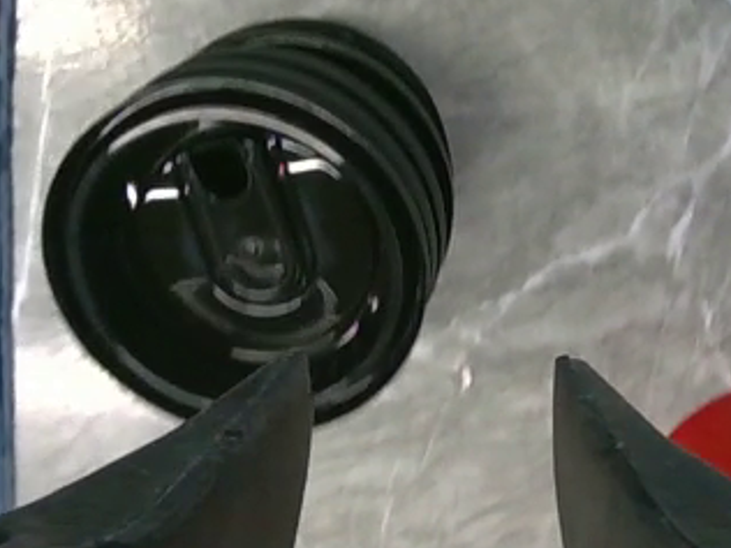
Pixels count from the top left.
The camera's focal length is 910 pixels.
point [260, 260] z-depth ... 230 millimeters
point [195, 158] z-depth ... 218 millimeters
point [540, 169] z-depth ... 307 millimeters
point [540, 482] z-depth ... 338 millimeters
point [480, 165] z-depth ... 306 millimeters
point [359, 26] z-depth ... 294 millimeters
